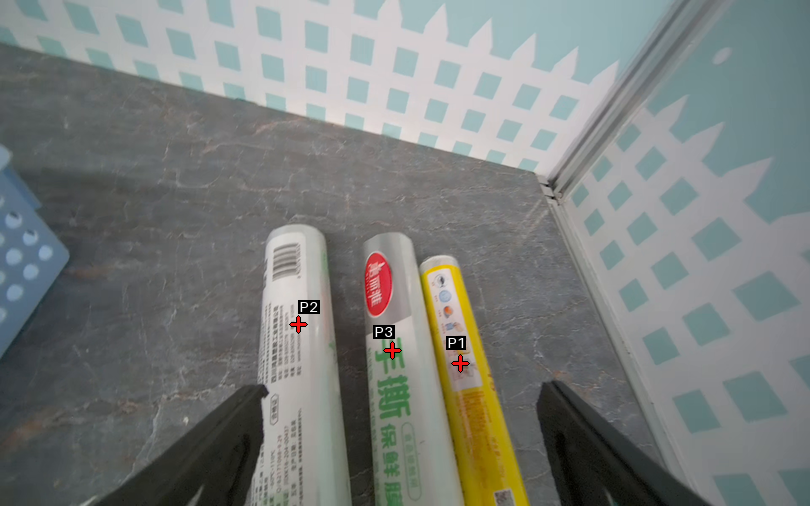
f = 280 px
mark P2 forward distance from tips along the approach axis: 3.2 inches
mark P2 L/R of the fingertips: left
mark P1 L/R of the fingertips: right
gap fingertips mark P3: 3.7 inches
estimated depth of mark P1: 7.9 inches
